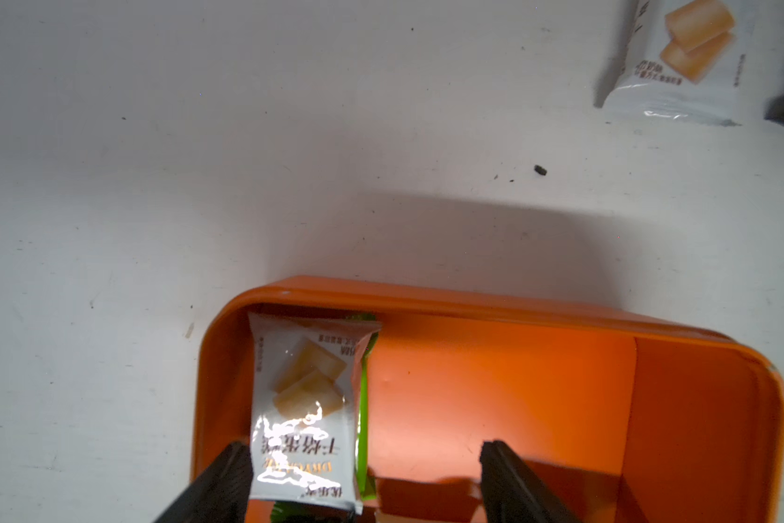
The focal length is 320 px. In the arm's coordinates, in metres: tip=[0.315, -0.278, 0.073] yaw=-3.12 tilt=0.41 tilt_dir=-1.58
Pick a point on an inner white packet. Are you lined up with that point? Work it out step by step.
Inner white packet: pixel (302, 404)
Where the gripper would land: (366, 388)
Gap right in the image ≈ -0.025 m
Gap up in the image ≈ 0.002 m
Image right, in the arm's axes = (cos(yaw), sin(yaw)) = (cos(-3.12), sin(-3.12)) = (-1.000, -0.022)
Image up, in the arm's axes = (-sin(yaw), cos(yaw)) = (0.022, -1.000)
Move = gap right * image right + gap up * image up = -0.025 * (-1.000, -0.022) + 0.002 * (0.022, -1.000) = (0.025, -0.001) m
Goal = tip + move = (0.315, -0.278) + (0.025, -0.001) = (0.340, -0.279) m
Length of the move = sqrt(0.025^2 + (-0.001)^2) = 0.025 m
Lined up (within 0.02 m)? 0.025 >= 0.02, so no
